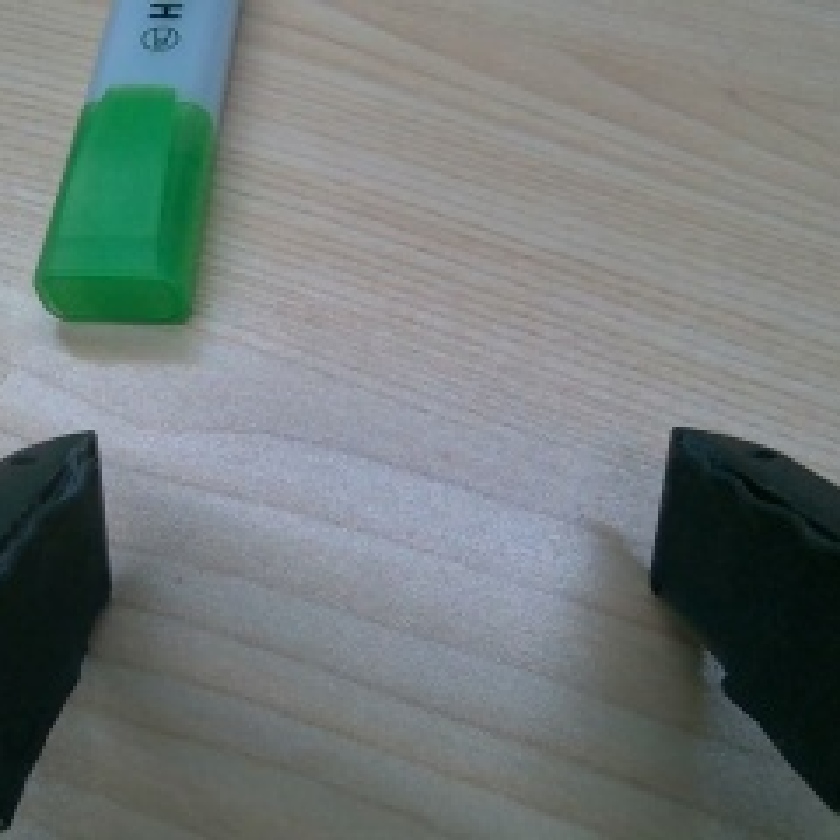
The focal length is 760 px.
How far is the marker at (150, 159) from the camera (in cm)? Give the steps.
True size: about 2.4 cm
Opposite edges: (70, 145), (211, 171)
Apparent size = sqrt((211 - 70)^2 + (171 - 145)^2) = 143 px
Depth = focal length * true size / apparent size = 760 * 2.4 / 143 = 12.8 cm
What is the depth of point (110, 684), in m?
0.100
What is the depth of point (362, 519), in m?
0.112
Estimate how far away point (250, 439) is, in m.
0.118
